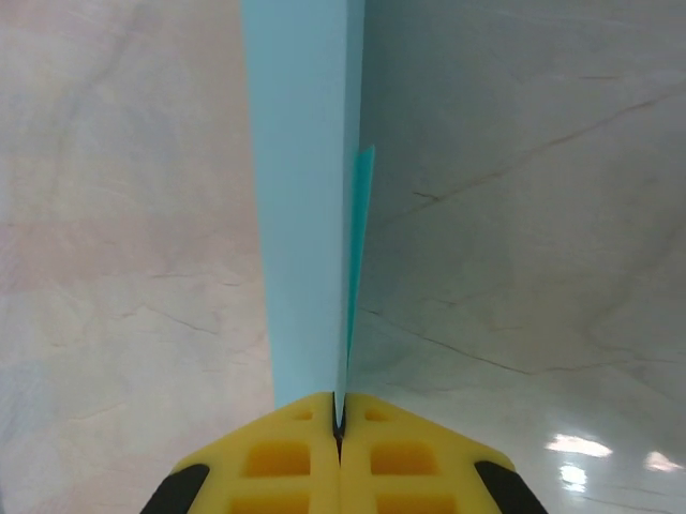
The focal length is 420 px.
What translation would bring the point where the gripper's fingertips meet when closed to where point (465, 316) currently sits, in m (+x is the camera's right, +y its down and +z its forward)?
(0.034, -0.019, 0.022)

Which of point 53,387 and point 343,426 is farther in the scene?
point 53,387

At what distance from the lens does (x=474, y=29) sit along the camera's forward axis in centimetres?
10.3

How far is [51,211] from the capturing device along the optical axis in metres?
0.27

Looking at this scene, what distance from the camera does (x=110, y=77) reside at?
20.7 centimetres

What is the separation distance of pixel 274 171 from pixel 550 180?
9.0 cm

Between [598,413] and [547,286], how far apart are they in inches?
1.26

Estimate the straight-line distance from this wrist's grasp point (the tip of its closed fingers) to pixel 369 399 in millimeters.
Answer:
12

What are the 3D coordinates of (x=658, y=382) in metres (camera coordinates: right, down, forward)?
(0.070, 0.027, 0.091)

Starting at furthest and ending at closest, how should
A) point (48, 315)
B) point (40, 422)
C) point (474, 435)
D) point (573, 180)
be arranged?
point (40, 422)
point (48, 315)
point (474, 435)
point (573, 180)

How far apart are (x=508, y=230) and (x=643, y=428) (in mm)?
53

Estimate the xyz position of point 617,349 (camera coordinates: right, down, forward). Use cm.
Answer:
(6.4, 2.1, 9.4)

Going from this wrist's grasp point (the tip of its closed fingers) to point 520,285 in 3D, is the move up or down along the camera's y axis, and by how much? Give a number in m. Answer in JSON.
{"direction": "up", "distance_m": 0.028}

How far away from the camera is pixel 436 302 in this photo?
119 millimetres

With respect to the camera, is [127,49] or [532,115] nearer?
[532,115]

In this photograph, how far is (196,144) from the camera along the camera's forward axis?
6.83 inches

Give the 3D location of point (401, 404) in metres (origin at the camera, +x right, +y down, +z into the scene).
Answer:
(0.020, 0.045, 0.131)

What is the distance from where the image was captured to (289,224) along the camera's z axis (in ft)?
0.49

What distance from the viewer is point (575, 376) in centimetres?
10.0

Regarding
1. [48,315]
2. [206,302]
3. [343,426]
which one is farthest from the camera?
[48,315]

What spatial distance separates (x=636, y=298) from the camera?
91 millimetres

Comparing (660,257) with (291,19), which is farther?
(291,19)

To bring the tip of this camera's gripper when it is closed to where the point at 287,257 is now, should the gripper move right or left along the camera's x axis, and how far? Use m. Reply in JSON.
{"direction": "left", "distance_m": 0.018}

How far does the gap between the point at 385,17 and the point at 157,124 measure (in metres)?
0.12

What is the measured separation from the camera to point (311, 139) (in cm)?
13.9

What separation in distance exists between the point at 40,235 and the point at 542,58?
1.053ft

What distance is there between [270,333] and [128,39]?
152mm
